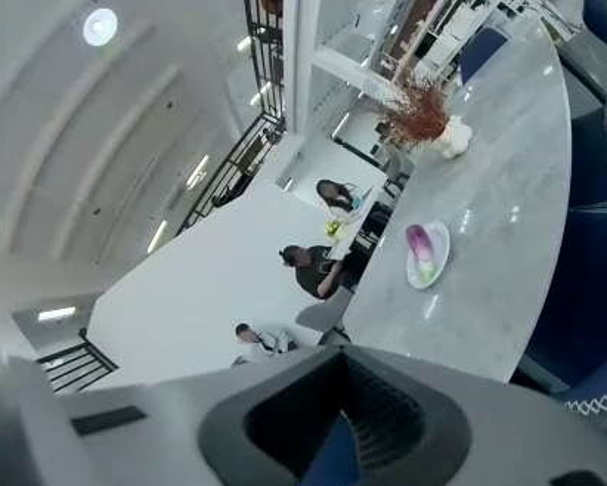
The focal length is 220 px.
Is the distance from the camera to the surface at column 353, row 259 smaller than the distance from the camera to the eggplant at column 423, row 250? No
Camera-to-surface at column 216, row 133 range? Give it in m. 7.67 m
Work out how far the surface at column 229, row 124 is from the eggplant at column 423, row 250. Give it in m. 8.30 m
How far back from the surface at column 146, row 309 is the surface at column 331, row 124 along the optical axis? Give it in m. 3.34 m
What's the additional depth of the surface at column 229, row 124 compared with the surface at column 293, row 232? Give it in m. 3.62 m
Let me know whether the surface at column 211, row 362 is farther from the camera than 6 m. No
